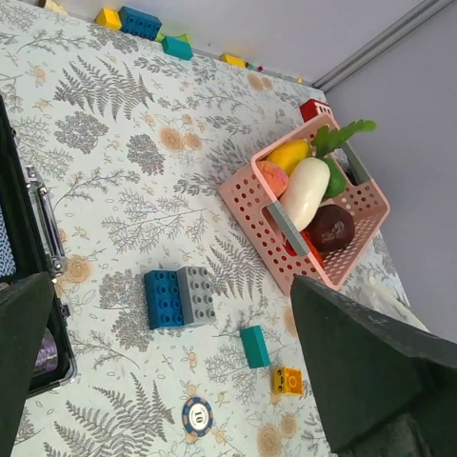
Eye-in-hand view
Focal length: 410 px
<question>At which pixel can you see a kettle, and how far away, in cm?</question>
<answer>not in the image</answer>
